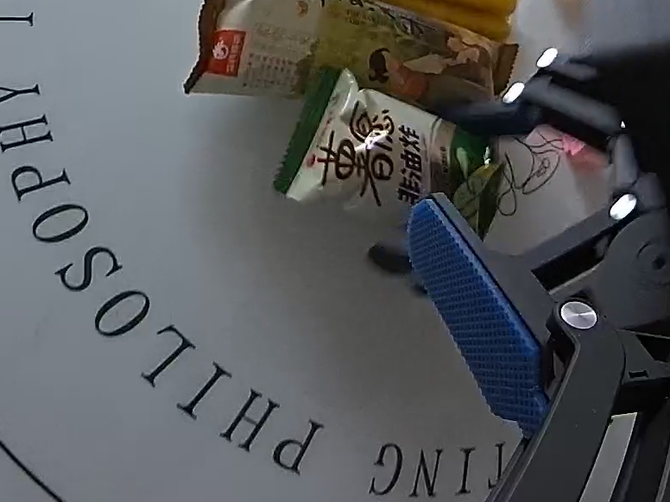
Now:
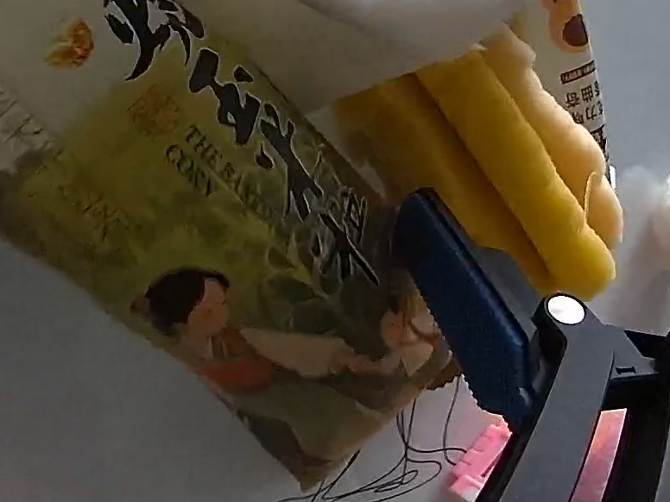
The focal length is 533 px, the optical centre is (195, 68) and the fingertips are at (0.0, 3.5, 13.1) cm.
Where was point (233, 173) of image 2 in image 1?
[366, 16]
